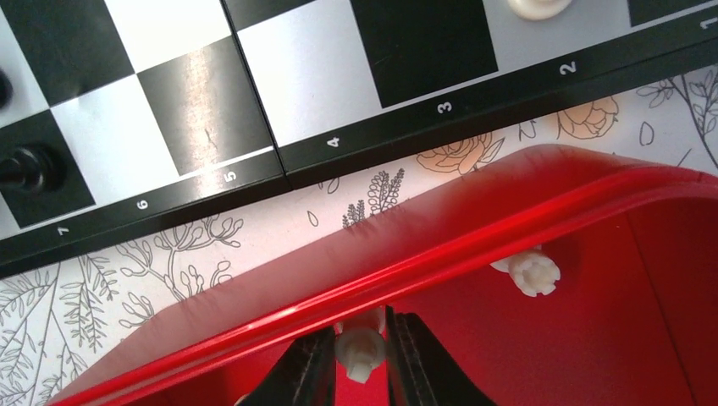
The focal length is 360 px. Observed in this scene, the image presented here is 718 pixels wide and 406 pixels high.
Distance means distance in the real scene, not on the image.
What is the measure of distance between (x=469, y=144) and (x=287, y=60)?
60mm

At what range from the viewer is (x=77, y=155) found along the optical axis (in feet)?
0.372

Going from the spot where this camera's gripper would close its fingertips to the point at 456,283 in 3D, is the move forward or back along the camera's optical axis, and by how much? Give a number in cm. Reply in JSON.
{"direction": "forward", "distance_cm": 2.6}

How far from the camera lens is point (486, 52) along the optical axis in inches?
3.65

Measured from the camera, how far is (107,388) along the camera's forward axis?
0.290ft

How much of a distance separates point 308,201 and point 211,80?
0.156 feet

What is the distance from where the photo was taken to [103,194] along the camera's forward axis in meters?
0.116

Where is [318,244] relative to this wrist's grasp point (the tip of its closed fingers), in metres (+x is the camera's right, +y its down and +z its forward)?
(-0.016, -0.021, 0.026)

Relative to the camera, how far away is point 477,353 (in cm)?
12.7

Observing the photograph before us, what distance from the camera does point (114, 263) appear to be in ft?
0.461

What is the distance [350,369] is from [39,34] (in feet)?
0.423

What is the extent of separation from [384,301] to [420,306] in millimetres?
61

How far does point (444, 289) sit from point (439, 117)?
0.058m

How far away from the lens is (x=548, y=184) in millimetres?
76

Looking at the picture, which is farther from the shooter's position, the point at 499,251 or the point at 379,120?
the point at 379,120

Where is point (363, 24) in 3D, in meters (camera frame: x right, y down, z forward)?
(0.001, -0.047, 0.094)

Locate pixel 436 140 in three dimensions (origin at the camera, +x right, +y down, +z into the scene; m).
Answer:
(0.021, -0.018, 0.101)

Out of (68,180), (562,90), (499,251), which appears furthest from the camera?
(68,180)

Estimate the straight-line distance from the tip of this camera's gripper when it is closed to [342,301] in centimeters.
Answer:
2.6

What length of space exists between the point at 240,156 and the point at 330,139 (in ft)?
0.091

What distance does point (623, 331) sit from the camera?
0.390ft

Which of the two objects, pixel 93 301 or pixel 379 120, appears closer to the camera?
pixel 379 120

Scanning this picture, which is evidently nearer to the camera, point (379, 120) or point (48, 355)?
point (379, 120)

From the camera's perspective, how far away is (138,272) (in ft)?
0.461

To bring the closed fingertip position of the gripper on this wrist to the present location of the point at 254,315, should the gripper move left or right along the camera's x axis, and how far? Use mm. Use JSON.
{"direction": "left", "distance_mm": 27}

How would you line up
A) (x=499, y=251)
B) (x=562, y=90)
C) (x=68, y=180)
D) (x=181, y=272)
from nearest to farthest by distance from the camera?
(x=499, y=251)
(x=562, y=90)
(x=68, y=180)
(x=181, y=272)

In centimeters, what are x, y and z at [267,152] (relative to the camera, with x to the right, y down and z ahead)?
(-2.7, -1.6, 10.6)
